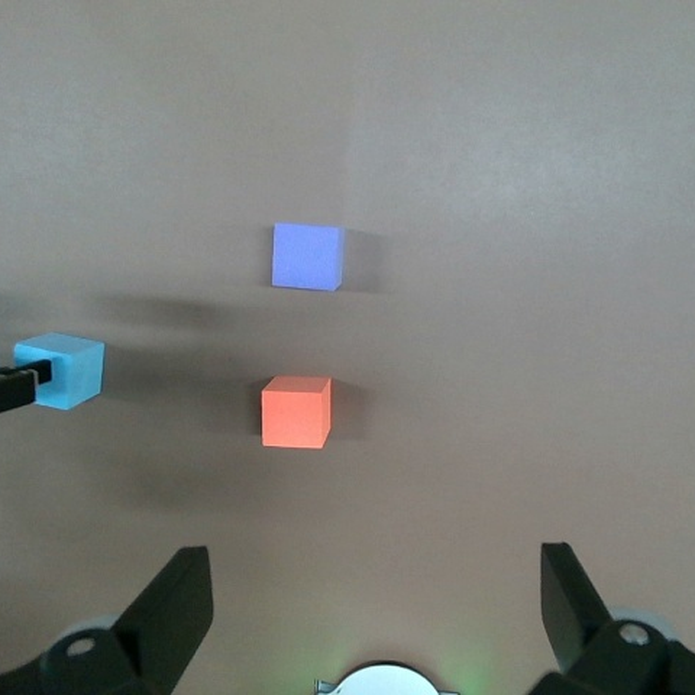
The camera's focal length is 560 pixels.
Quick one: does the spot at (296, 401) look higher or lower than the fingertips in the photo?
Higher.
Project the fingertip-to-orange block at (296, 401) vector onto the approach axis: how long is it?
409 mm.
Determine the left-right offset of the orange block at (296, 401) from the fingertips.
105 mm left.
